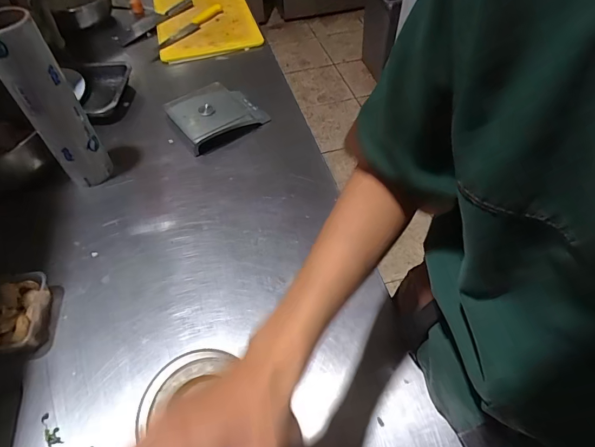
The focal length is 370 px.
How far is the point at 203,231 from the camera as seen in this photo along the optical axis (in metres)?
0.677

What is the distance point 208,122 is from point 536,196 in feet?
2.246

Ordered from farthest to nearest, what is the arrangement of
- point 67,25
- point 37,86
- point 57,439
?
point 67,25 → point 37,86 → point 57,439

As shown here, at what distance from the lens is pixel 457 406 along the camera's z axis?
1.361ft

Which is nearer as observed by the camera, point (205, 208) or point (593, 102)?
point (593, 102)

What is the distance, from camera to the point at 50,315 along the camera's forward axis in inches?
23.39

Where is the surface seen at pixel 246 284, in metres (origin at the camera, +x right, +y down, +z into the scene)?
(-0.084, 0.098, 0.612)

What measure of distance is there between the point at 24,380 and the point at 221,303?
0.296 m

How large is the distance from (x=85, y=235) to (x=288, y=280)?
1.236ft

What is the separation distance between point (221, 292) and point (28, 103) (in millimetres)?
439

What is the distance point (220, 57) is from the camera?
40.89 inches

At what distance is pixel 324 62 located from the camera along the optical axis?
2634 millimetres

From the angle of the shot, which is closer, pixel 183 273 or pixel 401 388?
pixel 401 388

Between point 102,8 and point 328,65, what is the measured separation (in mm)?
1771

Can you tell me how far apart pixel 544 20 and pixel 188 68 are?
1.051m

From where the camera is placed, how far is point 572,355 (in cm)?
26.7

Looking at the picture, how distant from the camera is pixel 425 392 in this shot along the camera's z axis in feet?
1.671

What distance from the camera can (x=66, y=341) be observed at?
557 millimetres

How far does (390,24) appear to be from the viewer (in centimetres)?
202.8

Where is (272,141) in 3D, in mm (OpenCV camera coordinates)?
(-58, -189, 848)

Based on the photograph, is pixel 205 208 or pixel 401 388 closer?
pixel 401 388

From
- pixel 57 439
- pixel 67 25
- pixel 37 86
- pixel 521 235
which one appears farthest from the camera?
pixel 67 25

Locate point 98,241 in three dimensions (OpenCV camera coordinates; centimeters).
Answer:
(-35.8, 3.3, 66.3)
